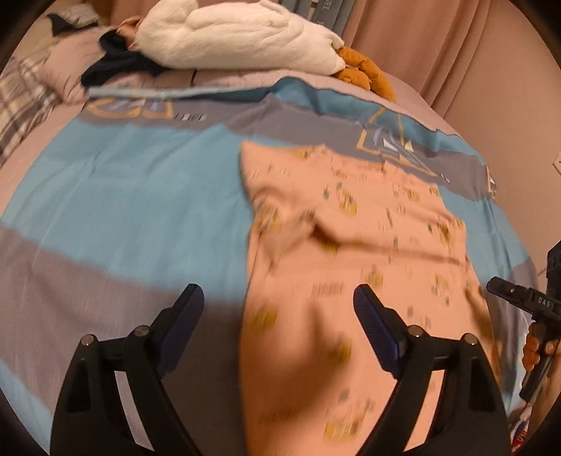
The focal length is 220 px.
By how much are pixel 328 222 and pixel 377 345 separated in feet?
0.40

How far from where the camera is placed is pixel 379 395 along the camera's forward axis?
0.12 metres

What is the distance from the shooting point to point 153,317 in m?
0.13

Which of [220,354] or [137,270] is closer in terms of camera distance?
[220,354]

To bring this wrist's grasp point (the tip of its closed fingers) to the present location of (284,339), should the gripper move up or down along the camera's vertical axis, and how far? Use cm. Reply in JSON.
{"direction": "down", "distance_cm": 4.8}

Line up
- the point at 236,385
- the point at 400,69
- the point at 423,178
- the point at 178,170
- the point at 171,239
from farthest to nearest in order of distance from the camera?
1. the point at 400,69
2. the point at 423,178
3. the point at 178,170
4. the point at 171,239
5. the point at 236,385

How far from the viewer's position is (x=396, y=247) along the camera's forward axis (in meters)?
0.23

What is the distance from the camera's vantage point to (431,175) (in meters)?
0.40

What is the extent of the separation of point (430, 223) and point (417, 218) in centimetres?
2.3

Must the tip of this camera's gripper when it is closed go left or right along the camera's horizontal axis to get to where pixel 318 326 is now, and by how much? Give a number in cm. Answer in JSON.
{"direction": "right", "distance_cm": 3.1}

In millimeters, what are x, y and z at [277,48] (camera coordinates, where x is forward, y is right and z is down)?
(332, -7, -377)

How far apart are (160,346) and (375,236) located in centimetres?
23.3

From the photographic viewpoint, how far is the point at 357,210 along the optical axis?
0.833ft

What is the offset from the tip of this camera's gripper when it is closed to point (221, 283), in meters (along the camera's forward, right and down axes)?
(0.035, -0.048, 0.010)

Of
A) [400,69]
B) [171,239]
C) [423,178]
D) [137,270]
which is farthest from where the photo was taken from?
[400,69]

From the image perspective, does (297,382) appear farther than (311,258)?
No

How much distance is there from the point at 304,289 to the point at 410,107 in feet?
2.65

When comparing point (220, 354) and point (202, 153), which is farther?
point (202, 153)

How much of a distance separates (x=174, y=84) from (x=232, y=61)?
0.15 m

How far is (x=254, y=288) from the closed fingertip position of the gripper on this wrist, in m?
0.04

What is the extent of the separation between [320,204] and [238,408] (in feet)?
0.60

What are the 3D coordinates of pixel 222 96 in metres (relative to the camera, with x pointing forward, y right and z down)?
(0.365, -0.119, -0.268)

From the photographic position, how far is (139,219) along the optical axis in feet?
0.59

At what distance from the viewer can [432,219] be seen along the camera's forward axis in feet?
0.88

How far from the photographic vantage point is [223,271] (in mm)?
173

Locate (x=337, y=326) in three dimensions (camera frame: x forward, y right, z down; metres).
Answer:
(0.161, 0.047, 0.081)

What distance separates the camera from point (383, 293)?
190mm
